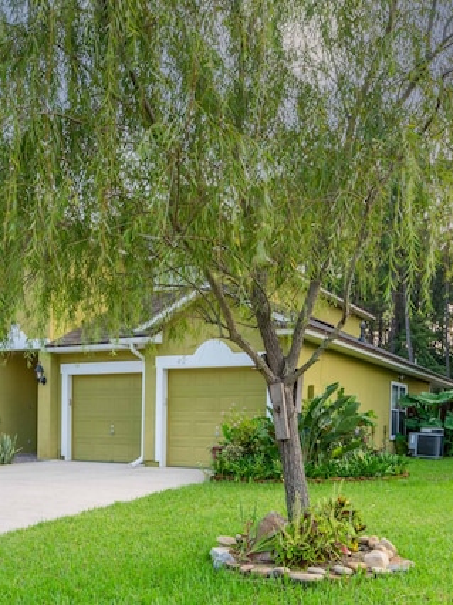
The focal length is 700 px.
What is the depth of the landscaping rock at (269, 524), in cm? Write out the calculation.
Opposite edges: (255, 537), (284, 517)
Physical span ~ 30.6 cm
Apparent span = sqrt((284 - 255)**2 + (537 - 517)**2) = 35 px
Distance from the camera = focal length * physical span / apparent span = 700 * 30.6 / 35 = 612.0 cm
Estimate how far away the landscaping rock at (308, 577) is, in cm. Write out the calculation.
Opposite edges: (288, 577), (324, 577)
Physical span ~ 27.7 cm
Apparent span = 324 - 288 = 36 px
Distance from the camera = focal length * physical span / apparent span = 700 * 27.7 / 36 = 538.6 cm
